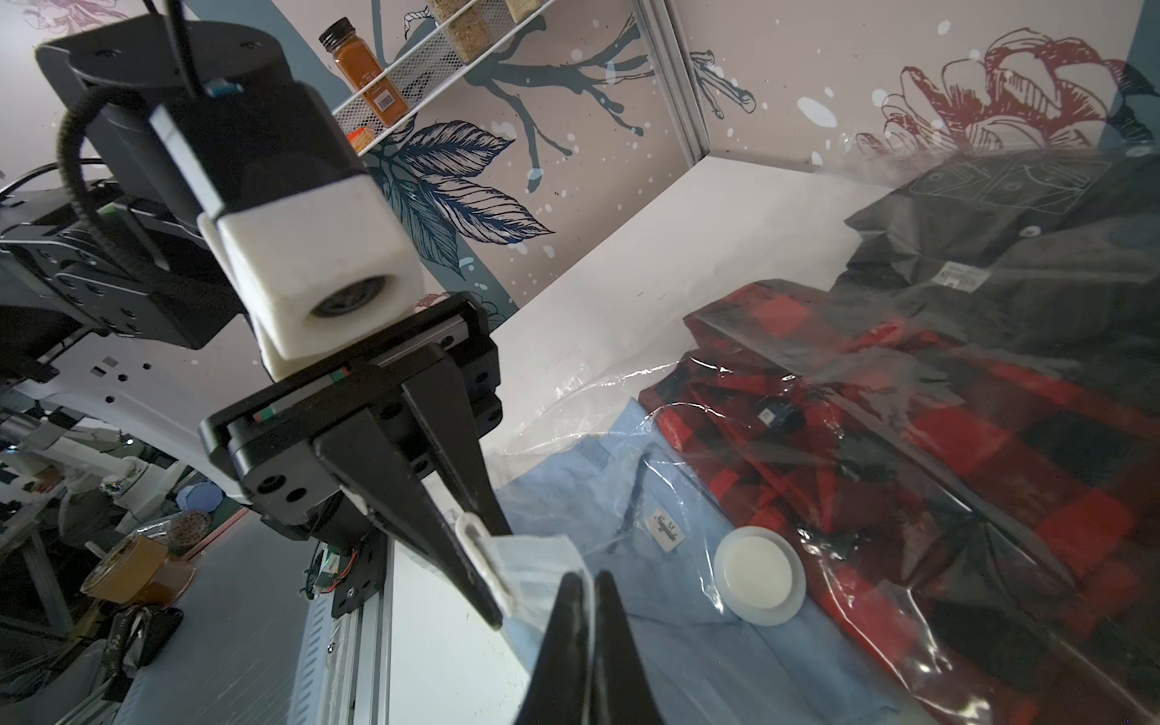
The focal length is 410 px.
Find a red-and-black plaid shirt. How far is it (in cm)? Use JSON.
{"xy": [1021, 628], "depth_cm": 19.2}
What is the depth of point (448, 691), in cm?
34.9
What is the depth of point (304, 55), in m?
0.55
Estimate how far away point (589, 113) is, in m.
0.71
